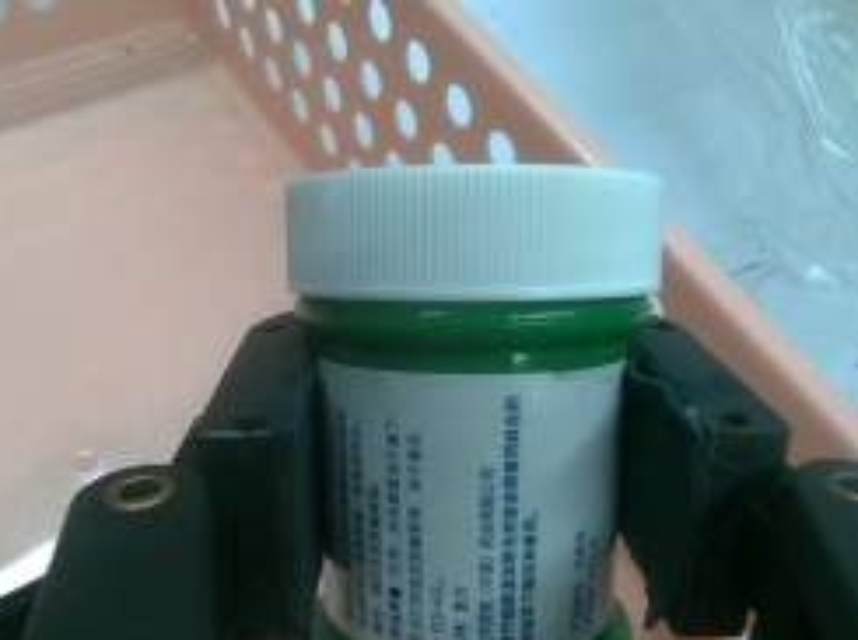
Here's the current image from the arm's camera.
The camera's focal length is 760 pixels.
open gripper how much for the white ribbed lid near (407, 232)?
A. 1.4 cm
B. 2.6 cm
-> A
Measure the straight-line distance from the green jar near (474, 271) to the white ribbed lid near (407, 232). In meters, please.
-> 0.008 m
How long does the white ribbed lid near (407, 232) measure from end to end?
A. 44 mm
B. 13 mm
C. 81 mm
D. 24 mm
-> A
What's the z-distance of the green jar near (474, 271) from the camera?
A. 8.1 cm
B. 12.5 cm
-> A
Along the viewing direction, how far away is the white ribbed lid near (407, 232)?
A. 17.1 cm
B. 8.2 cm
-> B
